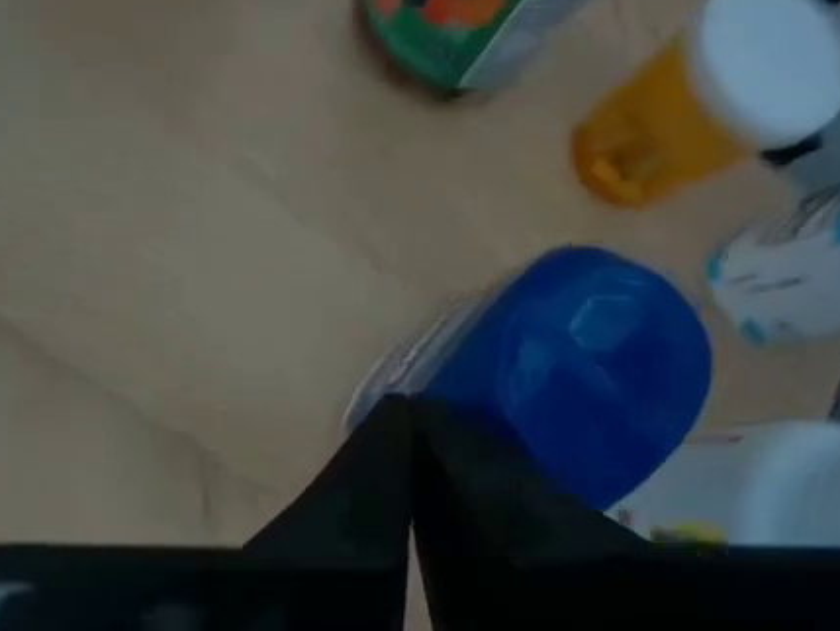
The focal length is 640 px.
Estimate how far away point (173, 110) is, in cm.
18.9
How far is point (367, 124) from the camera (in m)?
0.202
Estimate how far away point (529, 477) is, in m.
0.074
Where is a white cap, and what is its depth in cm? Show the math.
Location: (768, 40)
Edges: (714, 115), (824, 4)
Apparent span = sqrt((824 - 714)^2 + (115 - 4)^2) = 156 px
True span ≈ 4.0 cm
Distance from the camera = focal length * true span / apparent span = 640 * 4.0 / 156 = 16.4 cm
